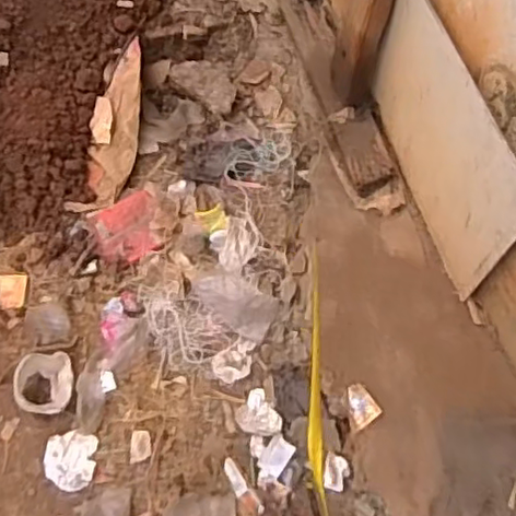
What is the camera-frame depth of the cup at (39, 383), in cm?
142.3
